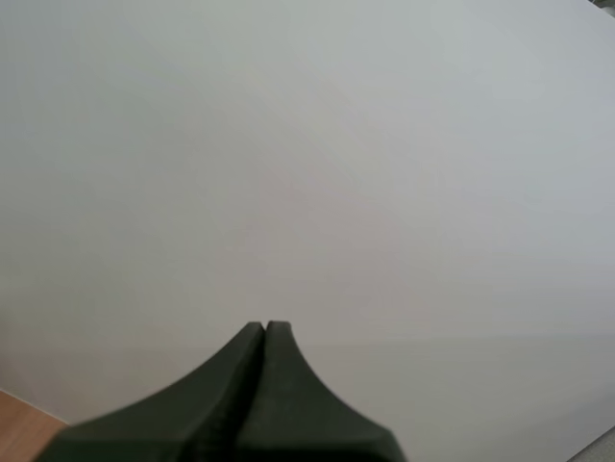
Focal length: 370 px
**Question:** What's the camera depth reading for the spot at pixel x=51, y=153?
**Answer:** 40.7 centimeters

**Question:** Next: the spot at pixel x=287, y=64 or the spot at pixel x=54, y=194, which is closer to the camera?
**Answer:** the spot at pixel x=287, y=64

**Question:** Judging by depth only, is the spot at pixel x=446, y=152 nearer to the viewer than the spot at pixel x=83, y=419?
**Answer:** yes

